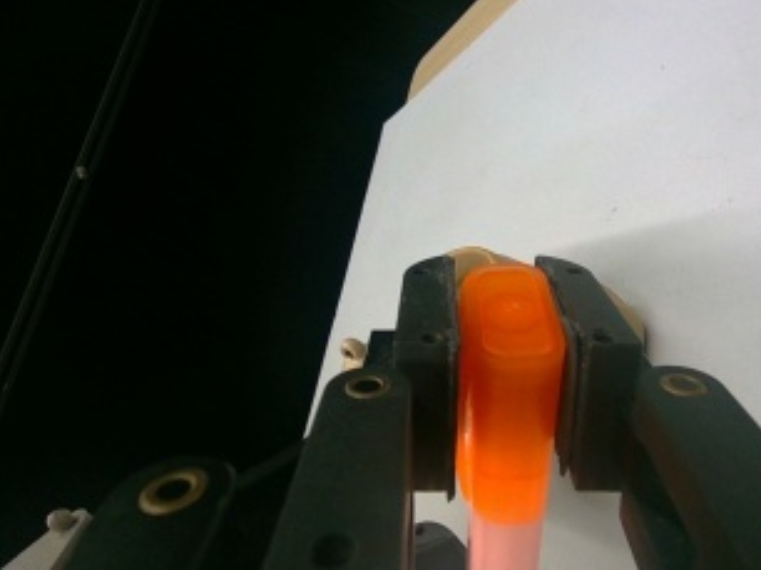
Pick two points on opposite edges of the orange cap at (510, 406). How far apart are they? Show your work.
Physical size ≈ 4.7 cm
Edges: (508, 521), (513, 265)
Size in pixels = √((513 - 508)² + (521 - 265)²) = 256 px
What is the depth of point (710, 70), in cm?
22.4
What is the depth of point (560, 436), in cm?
8.6
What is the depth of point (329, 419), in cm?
6.6
